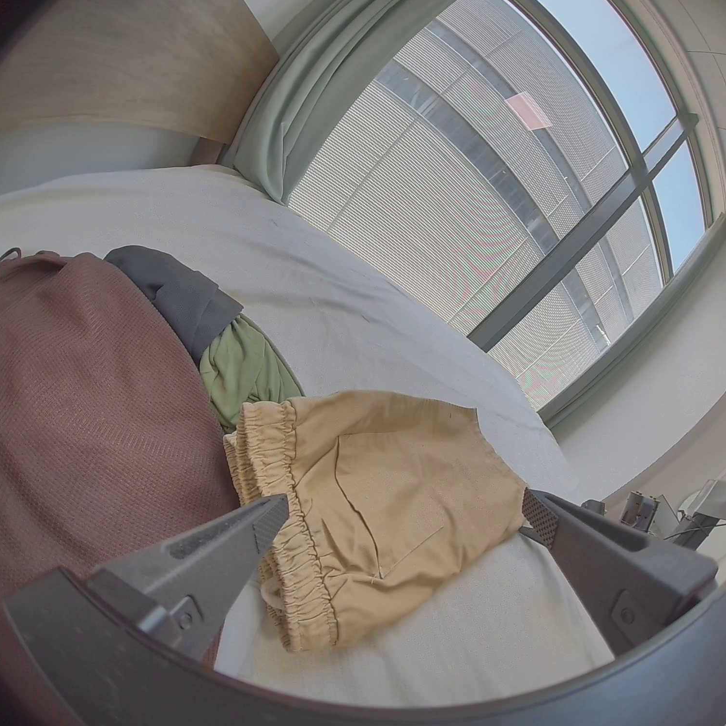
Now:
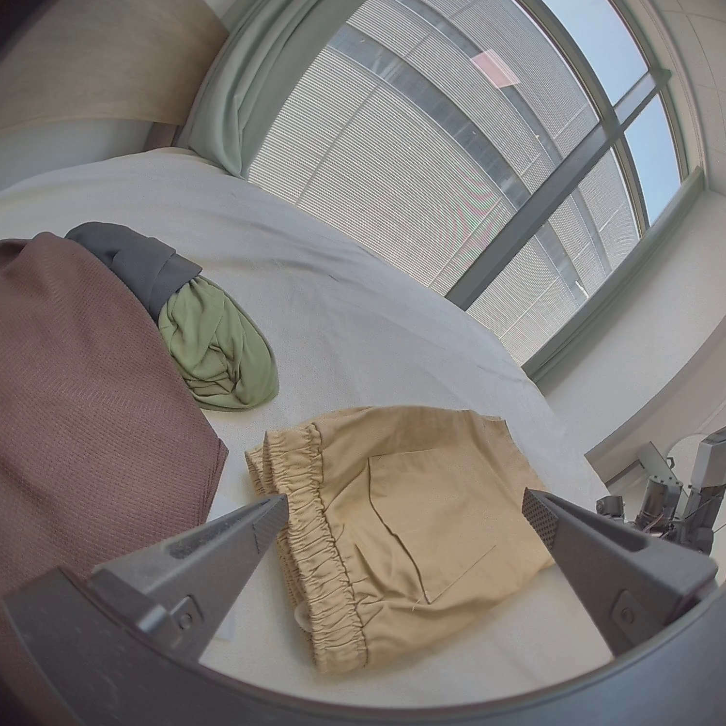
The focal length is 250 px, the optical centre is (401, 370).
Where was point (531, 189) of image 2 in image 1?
[558, 233]
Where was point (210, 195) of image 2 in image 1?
[251, 222]
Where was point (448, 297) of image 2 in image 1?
[470, 337]
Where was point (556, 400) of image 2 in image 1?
[570, 447]
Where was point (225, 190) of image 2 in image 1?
[266, 217]
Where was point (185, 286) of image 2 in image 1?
[227, 329]
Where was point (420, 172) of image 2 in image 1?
[452, 212]
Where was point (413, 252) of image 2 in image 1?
[439, 289]
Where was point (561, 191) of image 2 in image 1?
[589, 238]
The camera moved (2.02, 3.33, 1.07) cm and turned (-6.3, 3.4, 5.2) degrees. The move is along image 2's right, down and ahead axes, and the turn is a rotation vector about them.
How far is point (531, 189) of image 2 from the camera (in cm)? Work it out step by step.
Match in image 1: (558, 233)
Lens distortion: too large to triangulate
Depth: about 116.0 cm
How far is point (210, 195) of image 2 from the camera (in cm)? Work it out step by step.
Match in image 1: (251, 222)
Lens distortion: too large to triangulate
Depth: about 41.8 cm
